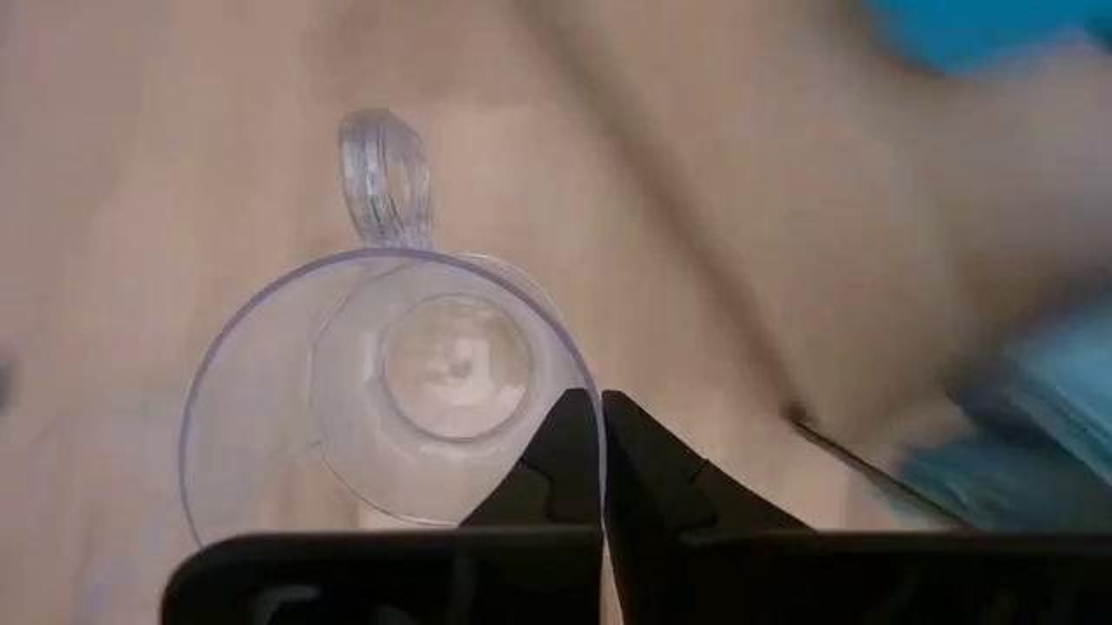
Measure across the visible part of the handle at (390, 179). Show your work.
Actual size ≈ 4.1 cm
Endpoints: (343, 182), (428, 177)
Size in pixels = sqrt((428 - 343)^2 + (182 - 177)^2) = 85 px
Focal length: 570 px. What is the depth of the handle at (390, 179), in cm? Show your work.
Depth = focal length * actual size / size in pixels = 570 * 4.1 / 85 = 27.5 cm
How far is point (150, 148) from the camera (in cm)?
26.3
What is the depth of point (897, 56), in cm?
24.9
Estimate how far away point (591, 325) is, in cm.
29.5
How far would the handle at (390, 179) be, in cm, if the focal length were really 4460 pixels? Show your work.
Depth = focal length * actual size / size in pixels = 4460 * 4.1 / 85 = 215.1 cm
